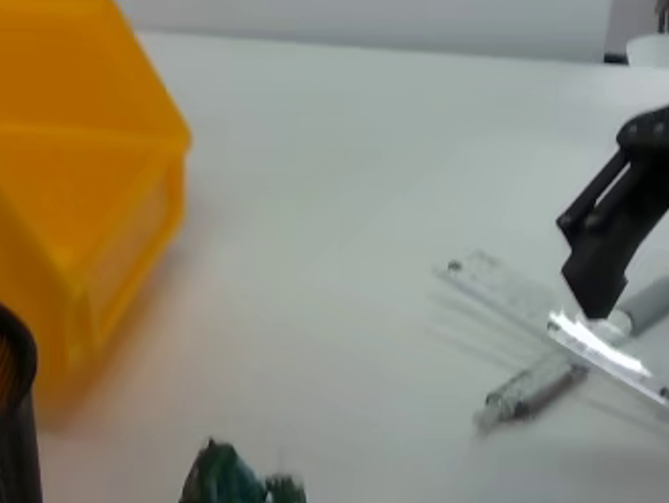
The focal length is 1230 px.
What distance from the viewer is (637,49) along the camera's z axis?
2320mm

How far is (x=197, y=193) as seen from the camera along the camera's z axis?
2.012 feet

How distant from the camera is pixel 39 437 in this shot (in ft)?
1.434

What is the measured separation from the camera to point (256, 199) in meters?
0.608

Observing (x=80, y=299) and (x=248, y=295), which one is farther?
(x=248, y=295)

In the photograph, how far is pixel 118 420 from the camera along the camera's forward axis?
0.446 meters

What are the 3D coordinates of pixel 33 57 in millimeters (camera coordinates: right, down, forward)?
(-126, -81, 513)

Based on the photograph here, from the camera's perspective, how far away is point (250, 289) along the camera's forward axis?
0.532m

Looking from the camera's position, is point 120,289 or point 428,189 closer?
point 120,289

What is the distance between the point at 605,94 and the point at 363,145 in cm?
16.5

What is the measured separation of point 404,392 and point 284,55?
1.225 feet

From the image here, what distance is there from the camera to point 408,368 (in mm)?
483

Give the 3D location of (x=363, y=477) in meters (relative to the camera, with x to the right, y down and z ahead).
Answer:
(0.010, 0.078, 0.423)

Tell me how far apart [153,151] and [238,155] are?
144 mm

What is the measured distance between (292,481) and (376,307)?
5.93 inches

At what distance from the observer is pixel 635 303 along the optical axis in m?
0.517

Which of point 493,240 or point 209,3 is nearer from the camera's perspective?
point 493,240

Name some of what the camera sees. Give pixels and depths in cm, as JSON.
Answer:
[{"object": "ruler", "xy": [631, 374], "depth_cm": 48.3}]
